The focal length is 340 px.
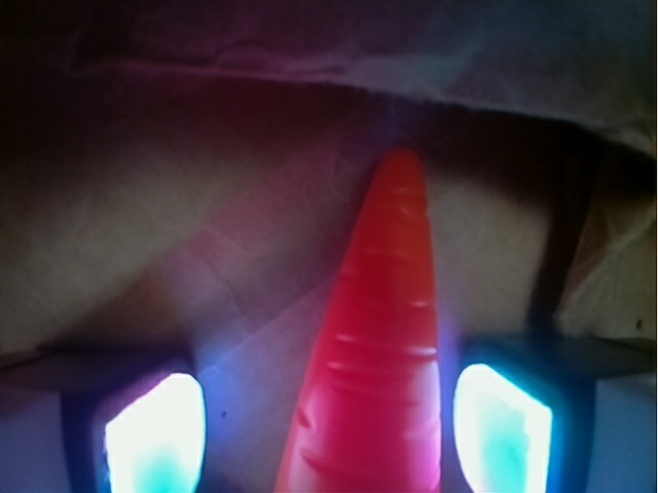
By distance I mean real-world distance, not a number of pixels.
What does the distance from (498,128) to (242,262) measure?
0.056 meters

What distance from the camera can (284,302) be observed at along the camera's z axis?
0.063m

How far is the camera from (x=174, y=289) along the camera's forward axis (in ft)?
0.201

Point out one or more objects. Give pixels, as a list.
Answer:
- carrot (381, 359)

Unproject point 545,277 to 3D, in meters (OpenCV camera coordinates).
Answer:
(0.047, 0.005, 0.067)

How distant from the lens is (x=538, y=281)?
66mm

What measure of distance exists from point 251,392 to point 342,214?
0.038 metres

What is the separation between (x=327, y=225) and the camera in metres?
0.063

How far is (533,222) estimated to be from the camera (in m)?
0.066

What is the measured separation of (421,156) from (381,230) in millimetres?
17

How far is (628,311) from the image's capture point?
0.067 m

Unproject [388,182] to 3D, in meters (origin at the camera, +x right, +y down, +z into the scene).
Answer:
(0.014, -0.013, 0.061)

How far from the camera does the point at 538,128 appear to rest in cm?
6.5

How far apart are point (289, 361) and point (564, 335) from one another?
0.185 feet

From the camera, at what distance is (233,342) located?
0.207ft
